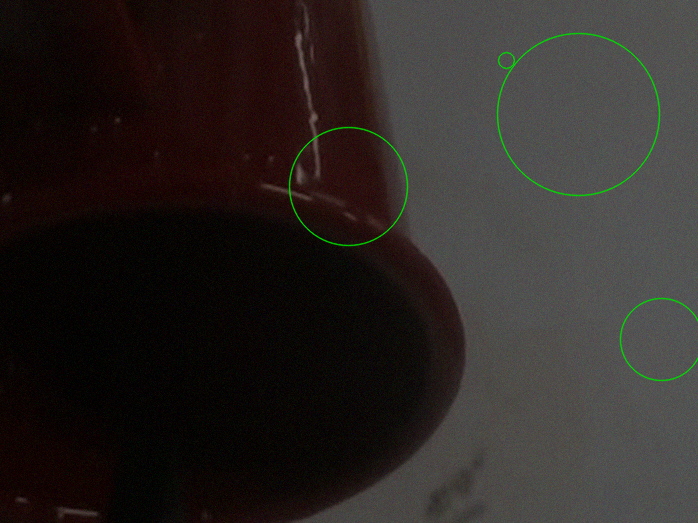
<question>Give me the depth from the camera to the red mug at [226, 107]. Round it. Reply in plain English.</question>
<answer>About 21 cm.</answer>
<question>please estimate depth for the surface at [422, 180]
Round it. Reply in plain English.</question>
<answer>Roughly 40 cm.</answer>
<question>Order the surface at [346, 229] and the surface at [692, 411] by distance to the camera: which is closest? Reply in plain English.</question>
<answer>Looks like the surface at [346, 229].</answer>
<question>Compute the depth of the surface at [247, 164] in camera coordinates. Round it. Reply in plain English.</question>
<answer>The depth is 20 cm.</answer>
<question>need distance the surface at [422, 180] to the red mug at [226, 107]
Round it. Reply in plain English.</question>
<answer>My estimate is 19 cm.</answer>
